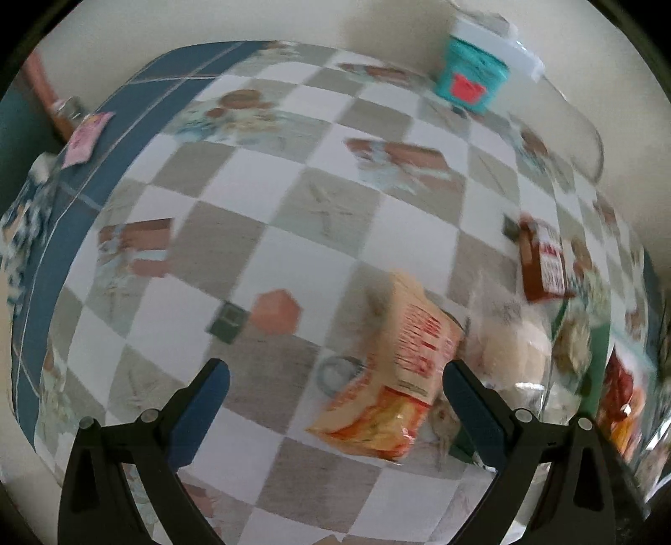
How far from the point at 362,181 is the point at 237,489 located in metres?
0.242

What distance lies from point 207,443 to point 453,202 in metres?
0.259

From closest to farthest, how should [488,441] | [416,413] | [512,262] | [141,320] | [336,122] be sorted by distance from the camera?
[488,441] < [416,413] < [141,320] < [512,262] < [336,122]

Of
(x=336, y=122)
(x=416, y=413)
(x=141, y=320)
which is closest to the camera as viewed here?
(x=416, y=413)

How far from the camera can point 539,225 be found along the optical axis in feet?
0.544

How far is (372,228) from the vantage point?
0.586ft

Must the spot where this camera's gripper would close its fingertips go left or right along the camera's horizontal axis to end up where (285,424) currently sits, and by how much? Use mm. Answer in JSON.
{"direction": "left", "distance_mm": 30}

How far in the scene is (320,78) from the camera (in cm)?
23.2

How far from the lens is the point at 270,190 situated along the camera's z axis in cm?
18.1

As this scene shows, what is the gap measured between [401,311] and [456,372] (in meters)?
0.045

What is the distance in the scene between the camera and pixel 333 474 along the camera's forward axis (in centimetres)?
13.2

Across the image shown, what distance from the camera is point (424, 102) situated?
233 mm

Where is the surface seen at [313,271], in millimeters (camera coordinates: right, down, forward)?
(-14, -11, 167)

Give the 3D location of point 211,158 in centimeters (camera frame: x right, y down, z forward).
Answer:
(-10.8, -11.4, 18.7)

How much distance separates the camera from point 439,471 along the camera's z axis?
0.135m

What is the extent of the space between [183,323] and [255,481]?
0.115 metres

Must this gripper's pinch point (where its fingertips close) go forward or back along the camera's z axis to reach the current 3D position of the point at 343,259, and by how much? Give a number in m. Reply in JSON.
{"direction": "forward", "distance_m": 0.040}

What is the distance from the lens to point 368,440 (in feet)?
0.354

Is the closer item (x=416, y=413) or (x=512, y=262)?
(x=416, y=413)

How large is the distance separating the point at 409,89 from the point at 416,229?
0.214m

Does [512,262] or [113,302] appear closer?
[113,302]

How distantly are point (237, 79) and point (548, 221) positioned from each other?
40.0 cm

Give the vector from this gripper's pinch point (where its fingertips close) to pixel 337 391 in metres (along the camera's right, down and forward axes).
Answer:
(0.002, 0.028, 0.017)

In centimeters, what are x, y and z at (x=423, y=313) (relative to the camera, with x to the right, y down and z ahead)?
(4.7, 1.3, 13.0)

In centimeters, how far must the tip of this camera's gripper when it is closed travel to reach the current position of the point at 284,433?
6.2

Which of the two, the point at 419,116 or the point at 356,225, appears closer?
the point at 356,225

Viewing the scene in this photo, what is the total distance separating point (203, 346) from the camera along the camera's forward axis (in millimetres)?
147
